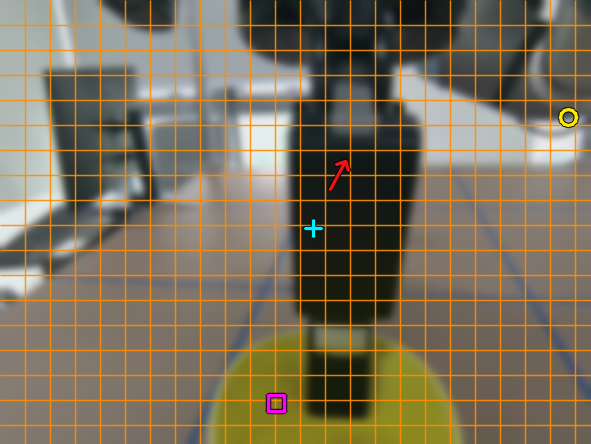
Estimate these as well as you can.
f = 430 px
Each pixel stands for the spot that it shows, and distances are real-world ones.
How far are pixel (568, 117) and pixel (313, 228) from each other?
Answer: About 37.1cm.
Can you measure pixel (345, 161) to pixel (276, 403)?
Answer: About 11.6cm.
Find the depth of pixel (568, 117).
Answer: About 38.6cm.
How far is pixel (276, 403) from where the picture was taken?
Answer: About 17.8cm.
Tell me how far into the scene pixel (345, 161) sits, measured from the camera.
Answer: About 10.8cm.
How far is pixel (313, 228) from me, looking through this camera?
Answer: About 12.1cm.
